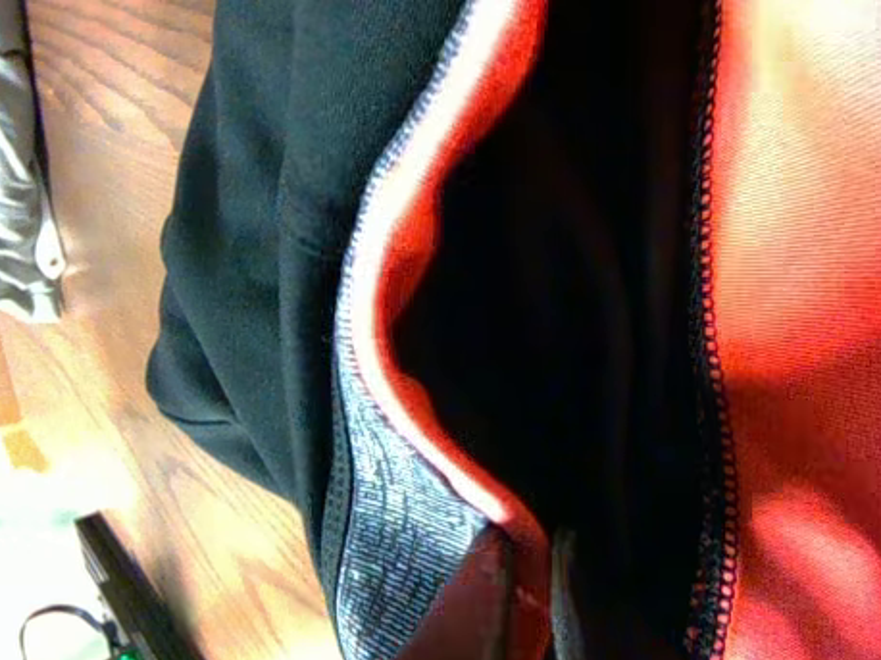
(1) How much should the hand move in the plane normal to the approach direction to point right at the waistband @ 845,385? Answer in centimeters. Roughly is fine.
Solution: It's 5 cm right and 3 cm up.
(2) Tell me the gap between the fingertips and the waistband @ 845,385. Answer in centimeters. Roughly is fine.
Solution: Around 6 cm, I'd say.
